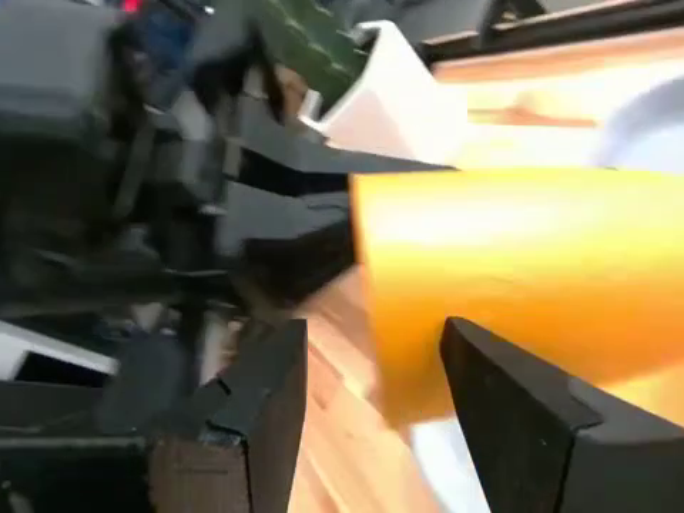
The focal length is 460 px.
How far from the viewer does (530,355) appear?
83 millimetres

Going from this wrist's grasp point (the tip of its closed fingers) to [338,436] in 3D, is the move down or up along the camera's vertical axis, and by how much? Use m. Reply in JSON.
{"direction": "down", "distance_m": 0.162}

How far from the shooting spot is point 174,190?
0.509 ft

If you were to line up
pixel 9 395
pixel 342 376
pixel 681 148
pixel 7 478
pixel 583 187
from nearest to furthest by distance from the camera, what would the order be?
pixel 7 478
pixel 583 187
pixel 681 148
pixel 342 376
pixel 9 395

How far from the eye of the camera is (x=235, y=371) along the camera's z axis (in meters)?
0.075

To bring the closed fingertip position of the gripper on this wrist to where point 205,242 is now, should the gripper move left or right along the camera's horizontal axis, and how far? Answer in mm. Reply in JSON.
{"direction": "left", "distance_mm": 56}

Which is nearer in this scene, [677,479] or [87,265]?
[677,479]

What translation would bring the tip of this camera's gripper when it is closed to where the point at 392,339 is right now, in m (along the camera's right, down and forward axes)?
(0.003, 0.002, 0.006)

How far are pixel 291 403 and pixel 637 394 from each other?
0.851 ft

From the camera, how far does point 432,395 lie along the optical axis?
4.80 inches

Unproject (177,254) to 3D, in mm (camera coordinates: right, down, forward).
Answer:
(-56, -1, 157)

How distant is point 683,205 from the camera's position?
0.407ft

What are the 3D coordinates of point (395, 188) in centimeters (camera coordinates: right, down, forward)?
(1.5, -1.9, 12.9)

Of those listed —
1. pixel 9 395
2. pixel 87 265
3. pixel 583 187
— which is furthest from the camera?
pixel 9 395

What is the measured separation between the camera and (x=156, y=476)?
35 millimetres

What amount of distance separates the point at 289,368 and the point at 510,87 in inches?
19.88

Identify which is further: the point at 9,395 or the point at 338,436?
the point at 9,395

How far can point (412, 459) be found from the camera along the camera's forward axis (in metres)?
0.383

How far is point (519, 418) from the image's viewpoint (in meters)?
0.072

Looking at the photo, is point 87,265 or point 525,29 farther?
point 525,29

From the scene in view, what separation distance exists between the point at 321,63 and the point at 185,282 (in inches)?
14.78

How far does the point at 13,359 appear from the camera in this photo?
2990 millimetres

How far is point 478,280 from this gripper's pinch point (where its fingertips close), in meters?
0.028

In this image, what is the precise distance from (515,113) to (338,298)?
0.287 metres

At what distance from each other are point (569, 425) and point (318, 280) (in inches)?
3.83

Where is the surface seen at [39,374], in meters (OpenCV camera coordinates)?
(-2.035, 0.790, 3.048)

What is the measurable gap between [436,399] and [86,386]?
355.3 cm
